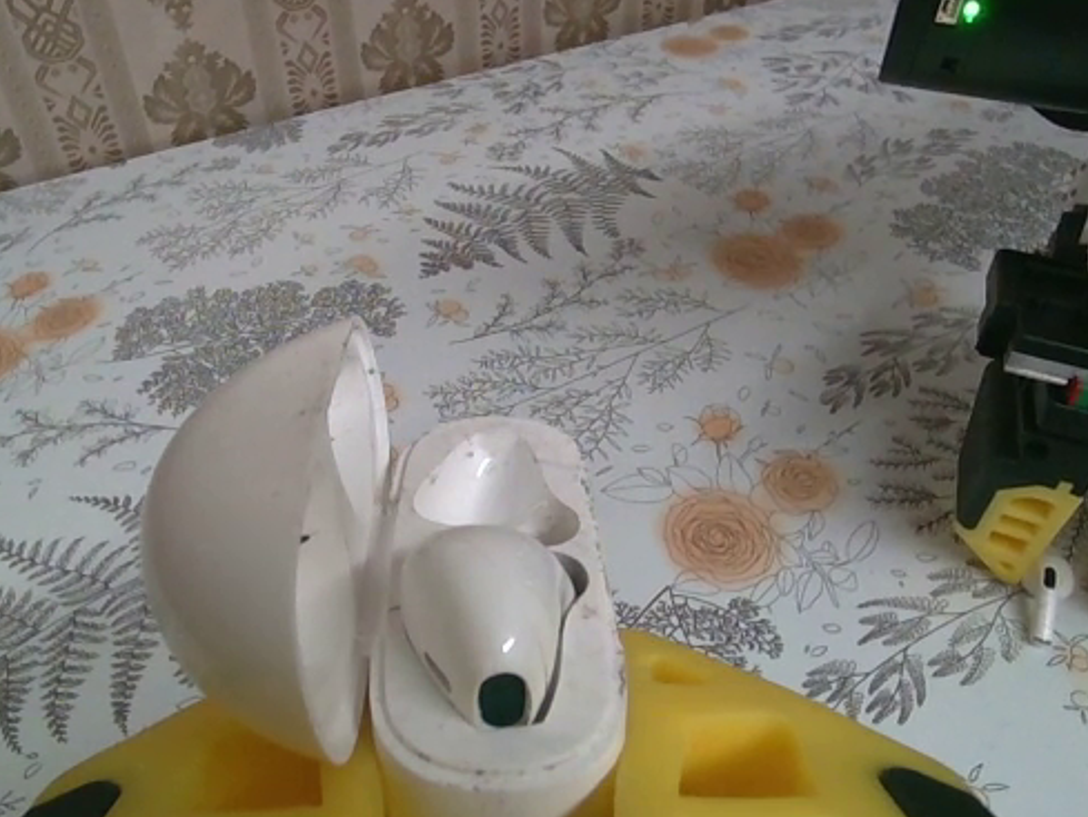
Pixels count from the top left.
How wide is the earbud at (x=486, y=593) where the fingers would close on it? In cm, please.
1.2 cm

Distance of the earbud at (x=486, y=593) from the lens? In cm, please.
6.4 cm

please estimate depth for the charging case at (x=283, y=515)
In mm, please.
62 mm

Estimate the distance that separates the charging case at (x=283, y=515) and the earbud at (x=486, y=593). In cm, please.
1.6 cm

